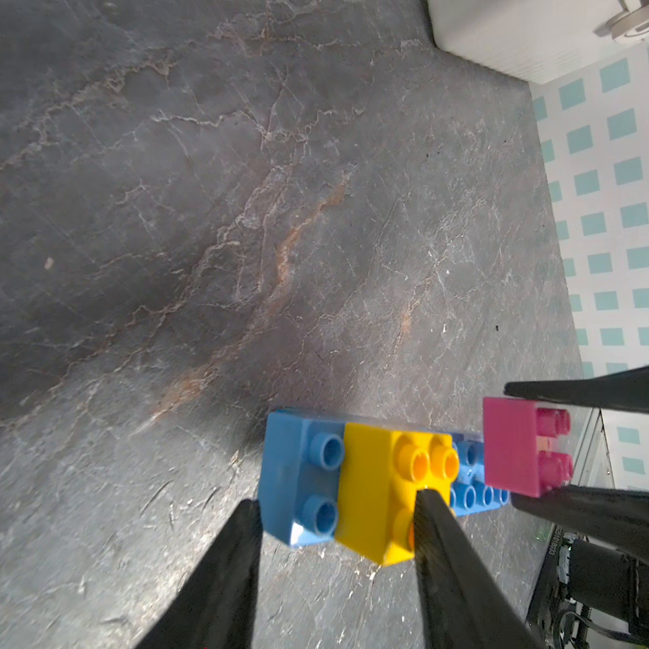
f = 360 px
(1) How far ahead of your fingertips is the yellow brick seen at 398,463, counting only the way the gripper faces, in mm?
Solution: 9 mm
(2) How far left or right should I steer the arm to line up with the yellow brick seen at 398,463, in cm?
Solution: 1.8 cm to the right
